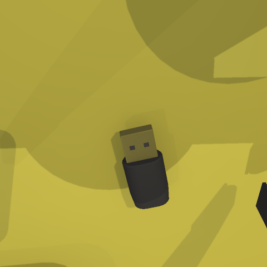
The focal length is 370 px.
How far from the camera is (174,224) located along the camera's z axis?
0.166 m

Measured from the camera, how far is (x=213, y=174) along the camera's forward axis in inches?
6.07

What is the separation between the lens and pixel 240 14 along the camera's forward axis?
0.406ft

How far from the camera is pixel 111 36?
0.403ft

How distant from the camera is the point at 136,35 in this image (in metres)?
0.124

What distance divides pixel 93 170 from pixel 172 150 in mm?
32

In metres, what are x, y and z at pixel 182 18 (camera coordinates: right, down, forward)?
(0.016, -0.038, 0.122)

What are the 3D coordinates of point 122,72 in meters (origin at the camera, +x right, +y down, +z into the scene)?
(-0.004, -0.021, 0.129)

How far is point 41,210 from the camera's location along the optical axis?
15.6cm

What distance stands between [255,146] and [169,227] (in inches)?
2.04

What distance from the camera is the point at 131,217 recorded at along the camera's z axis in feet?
0.531

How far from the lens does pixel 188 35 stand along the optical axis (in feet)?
0.411

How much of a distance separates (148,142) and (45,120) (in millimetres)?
39

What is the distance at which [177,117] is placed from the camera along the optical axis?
140 millimetres

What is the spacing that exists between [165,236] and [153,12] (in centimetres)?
9.9

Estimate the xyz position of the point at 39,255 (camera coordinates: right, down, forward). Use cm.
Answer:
(-4.3, 5.6, 16.8)
